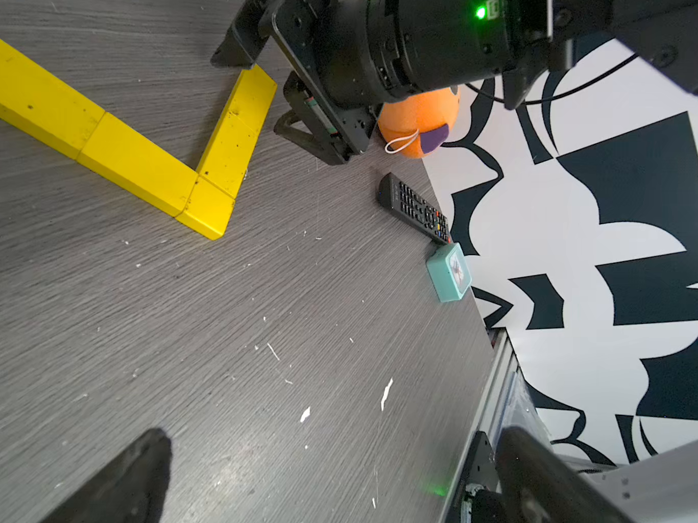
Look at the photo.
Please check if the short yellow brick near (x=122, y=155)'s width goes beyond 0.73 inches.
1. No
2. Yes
2
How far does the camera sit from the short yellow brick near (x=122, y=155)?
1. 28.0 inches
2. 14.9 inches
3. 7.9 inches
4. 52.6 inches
3
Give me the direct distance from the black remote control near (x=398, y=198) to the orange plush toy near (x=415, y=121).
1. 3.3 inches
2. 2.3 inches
1
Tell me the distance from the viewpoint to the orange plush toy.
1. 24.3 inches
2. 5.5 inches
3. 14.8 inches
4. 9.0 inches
3
